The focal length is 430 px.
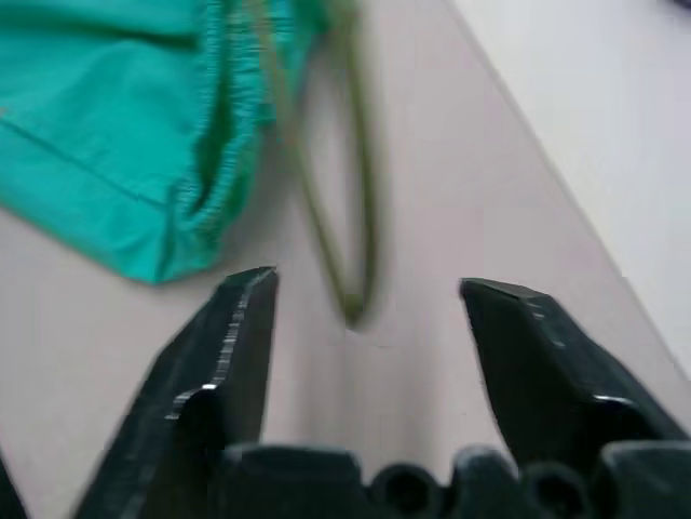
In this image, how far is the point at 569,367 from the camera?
6.3 cm

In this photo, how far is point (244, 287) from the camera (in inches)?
3.09

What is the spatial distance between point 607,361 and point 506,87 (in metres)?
0.323

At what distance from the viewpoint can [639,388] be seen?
6.2cm

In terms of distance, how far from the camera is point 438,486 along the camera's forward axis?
61 mm

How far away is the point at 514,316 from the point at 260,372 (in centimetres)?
4.7

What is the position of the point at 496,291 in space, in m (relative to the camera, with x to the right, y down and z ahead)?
(0.031, 0.007, 0.085)

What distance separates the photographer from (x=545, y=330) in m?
0.069

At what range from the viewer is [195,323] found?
0.069 meters

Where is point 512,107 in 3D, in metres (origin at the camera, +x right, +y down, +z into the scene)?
(0.131, -0.117, 0.331)

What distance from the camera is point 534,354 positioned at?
0.069 meters

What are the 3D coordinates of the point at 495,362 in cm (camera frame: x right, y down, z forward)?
(3.0, 2.1, 8.4)

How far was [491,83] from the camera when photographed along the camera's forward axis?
331mm

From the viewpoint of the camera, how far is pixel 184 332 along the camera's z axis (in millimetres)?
68
